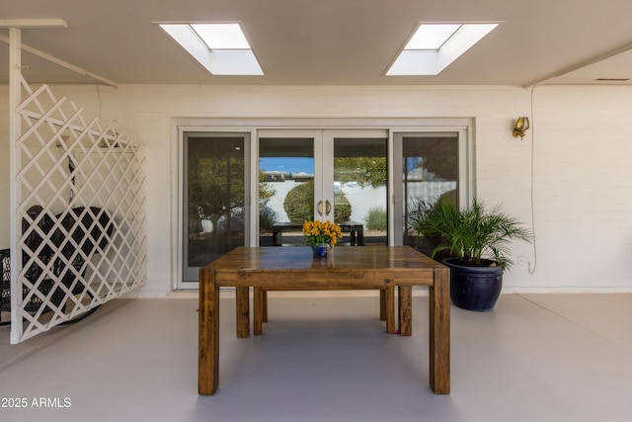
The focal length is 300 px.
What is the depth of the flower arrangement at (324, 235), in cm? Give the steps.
Edges: (302, 233), (342, 233)
Actual span: about 25.9 cm
Span in the image = 342 - 302 = 40 px
Distance from the camera = focal length * actual span / span in the image = 300 * 25.9 / 40 = 194.2 cm
